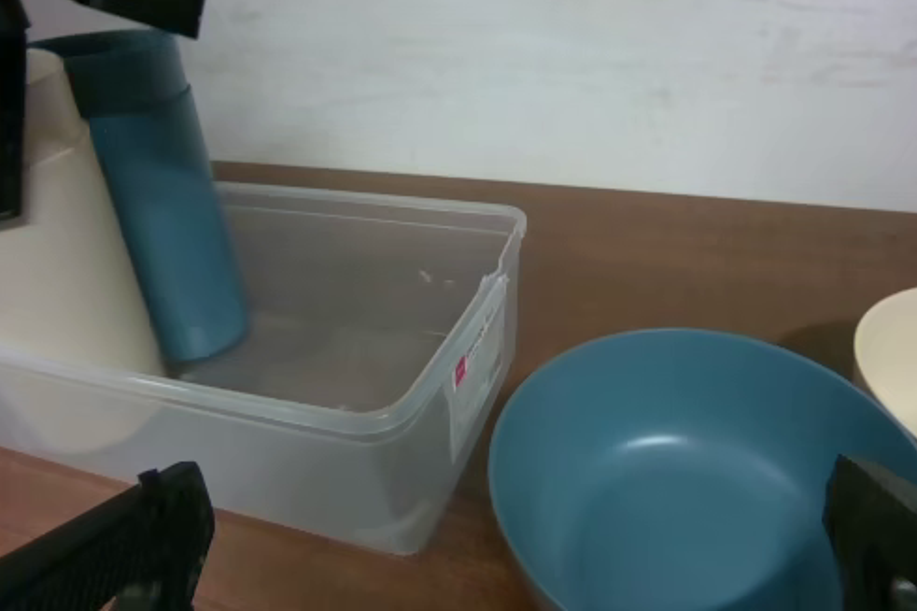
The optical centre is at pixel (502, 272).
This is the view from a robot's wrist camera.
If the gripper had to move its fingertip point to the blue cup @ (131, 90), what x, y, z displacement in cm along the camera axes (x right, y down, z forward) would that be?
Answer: (-19.2, -12.9, 21.7)
